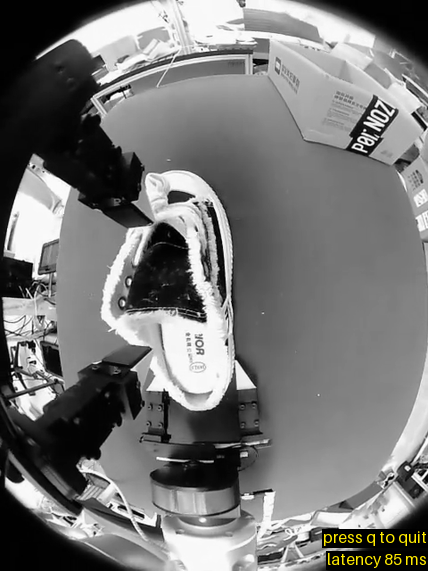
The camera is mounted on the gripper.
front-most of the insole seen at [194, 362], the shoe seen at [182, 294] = shoe
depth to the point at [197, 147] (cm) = 23.4
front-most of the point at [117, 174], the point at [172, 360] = point at [117, 174]
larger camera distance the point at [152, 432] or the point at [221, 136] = point at [221, 136]
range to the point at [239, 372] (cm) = 18.4
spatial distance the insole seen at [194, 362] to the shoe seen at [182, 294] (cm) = 9.4
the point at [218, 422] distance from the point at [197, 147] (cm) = 39.5
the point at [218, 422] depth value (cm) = 19.8
